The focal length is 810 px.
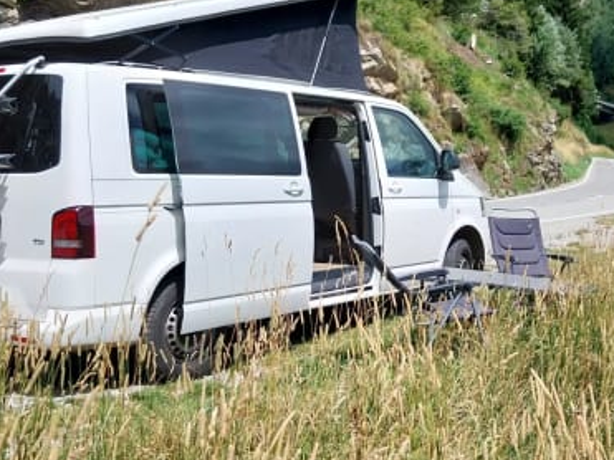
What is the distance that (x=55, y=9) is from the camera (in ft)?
50.8

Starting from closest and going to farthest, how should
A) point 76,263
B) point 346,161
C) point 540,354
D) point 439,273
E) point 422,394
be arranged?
point 422,394
point 540,354
point 76,263
point 439,273
point 346,161

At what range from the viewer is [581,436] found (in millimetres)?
2142

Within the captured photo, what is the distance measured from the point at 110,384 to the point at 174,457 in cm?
90

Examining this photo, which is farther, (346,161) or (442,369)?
(346,161)

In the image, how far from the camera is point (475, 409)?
2970 millimetres

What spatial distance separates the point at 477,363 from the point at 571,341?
2.21 ft

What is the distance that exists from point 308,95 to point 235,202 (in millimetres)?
1408

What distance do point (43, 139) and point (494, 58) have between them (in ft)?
143

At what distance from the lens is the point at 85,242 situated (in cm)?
486

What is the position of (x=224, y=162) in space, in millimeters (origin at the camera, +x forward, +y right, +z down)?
(5714, -568, -467)

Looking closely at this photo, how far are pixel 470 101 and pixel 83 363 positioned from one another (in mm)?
26559

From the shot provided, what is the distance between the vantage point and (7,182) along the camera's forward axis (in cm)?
505

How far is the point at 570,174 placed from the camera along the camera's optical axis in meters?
45.5

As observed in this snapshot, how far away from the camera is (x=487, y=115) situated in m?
30.3

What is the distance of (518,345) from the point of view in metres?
3.96

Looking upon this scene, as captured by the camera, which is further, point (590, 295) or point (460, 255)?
point (460, 255)

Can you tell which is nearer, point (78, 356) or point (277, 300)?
point (277, 300)

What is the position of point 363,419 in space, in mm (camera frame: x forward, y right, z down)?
(2386, 167, 552)

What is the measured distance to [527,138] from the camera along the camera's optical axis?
1276 inches

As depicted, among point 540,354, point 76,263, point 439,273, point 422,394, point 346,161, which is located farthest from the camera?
point 346,161

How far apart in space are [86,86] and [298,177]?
1803 millimetres

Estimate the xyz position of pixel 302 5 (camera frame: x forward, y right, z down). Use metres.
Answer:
(7.11, -0.04, -1.97)
